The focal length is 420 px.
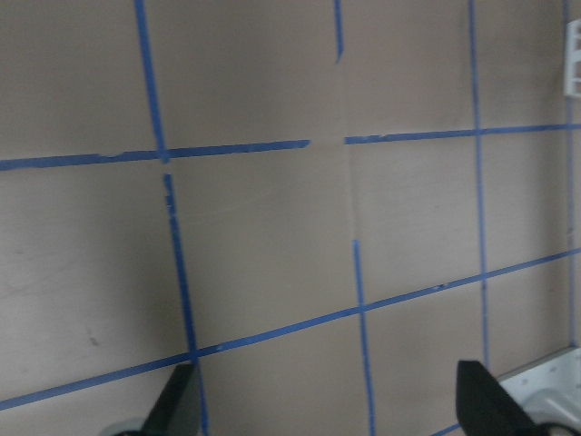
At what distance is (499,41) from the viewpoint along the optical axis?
2.203 ft

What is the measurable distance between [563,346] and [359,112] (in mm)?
645

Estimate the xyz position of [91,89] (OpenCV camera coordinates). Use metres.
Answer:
(-0.206, -0.133, 0.429)

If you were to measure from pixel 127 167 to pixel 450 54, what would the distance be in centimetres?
48.9

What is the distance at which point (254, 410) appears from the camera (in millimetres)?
547

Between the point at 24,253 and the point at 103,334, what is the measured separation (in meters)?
0.117

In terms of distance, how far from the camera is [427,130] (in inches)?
24.56

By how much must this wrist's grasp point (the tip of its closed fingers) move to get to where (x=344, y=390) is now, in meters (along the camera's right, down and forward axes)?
(0.062, 0.188, 0.447)

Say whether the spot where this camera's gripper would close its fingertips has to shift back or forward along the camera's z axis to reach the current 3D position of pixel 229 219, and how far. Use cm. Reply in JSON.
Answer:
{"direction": "forward", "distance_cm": 34.6}

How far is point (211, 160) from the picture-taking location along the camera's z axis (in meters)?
0.489

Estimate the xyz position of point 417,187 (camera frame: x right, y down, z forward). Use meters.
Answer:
(0.185, -0.048, 0.627)

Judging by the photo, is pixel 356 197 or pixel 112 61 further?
pixel 356 197

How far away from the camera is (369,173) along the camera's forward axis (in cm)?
58.7

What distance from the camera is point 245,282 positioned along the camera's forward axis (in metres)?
0.523

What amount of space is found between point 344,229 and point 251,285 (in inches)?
5.93

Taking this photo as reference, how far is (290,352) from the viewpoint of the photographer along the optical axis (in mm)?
562

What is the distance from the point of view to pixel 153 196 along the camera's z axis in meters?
0.466

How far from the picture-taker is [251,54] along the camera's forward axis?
1.630 feet

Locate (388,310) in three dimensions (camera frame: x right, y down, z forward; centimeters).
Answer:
(14.1, 13.5, 62.6)

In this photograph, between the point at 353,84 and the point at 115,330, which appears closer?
the point at 115,330

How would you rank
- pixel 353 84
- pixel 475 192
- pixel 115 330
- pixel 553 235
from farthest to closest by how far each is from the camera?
pixel 553 235
pixel 475 192
pixel 353 84
pixel 115 330

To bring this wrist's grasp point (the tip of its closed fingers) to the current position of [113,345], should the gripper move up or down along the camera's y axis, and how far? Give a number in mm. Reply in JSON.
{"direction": "down", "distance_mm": 81}

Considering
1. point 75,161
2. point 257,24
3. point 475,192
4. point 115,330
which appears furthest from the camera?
point 475,192

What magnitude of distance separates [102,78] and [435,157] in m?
0.462

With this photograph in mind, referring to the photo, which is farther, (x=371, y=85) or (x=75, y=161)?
(x=371, y=85)

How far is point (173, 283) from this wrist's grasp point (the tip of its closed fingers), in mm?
359

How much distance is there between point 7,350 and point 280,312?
0.980ft
